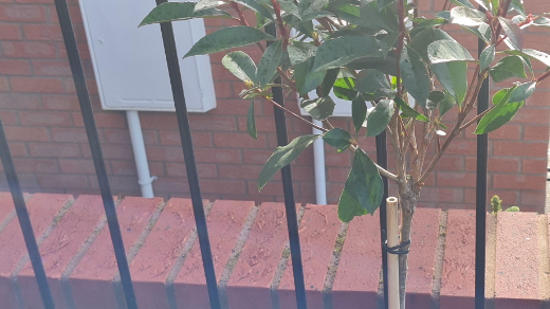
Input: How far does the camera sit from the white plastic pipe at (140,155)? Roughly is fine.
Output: 3.8m
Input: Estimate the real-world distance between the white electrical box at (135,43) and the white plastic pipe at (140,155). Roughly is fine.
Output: 0.4m
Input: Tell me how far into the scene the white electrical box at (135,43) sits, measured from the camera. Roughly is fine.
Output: 3.5m
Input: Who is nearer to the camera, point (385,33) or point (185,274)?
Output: Point (385,33)
